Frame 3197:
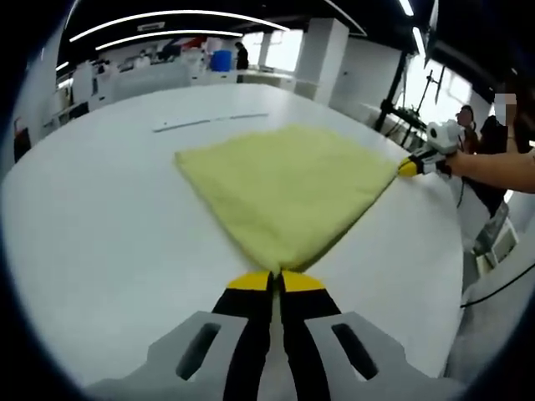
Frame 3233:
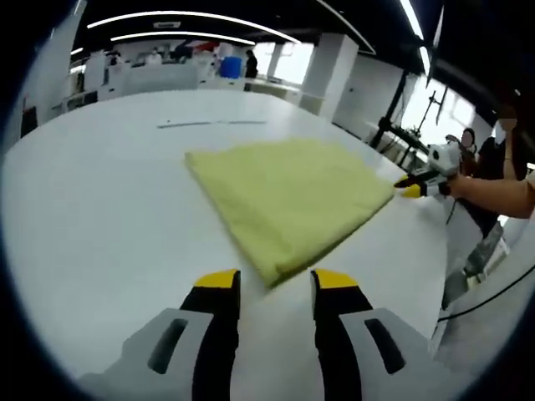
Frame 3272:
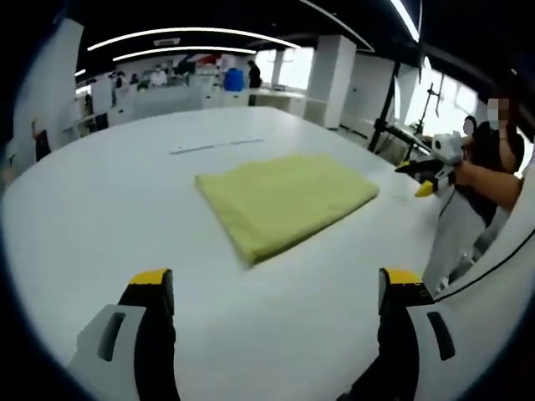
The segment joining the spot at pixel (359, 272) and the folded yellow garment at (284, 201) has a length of 174 mm.
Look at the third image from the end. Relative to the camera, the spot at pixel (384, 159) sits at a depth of 358 mm.
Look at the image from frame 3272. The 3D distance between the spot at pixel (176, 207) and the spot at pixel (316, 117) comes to 4206 mm.
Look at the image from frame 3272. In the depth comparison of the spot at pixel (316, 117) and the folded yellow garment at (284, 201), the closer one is the folded yellow garment at (284, 201).
